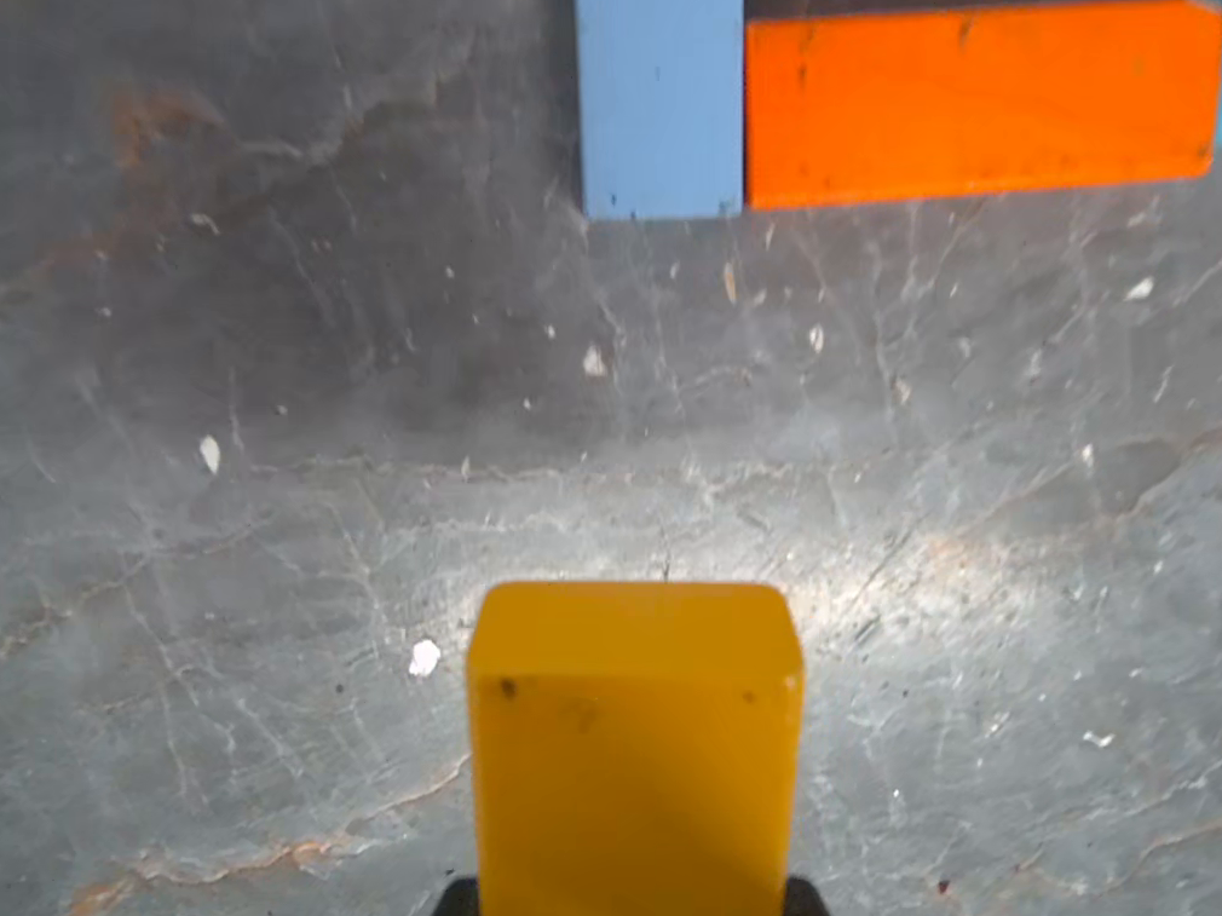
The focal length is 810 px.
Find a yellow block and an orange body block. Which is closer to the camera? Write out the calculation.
Yellow block: at (635, 686), depth ≈ 7.0 cm
Orange body block: at (974, 102), depth ≈ 14.7 cm
Depths: 7.0 < 14.7
Answer: yellow block
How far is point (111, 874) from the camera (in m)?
0.187
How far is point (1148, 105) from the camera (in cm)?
15.1
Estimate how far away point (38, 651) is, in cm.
17.1
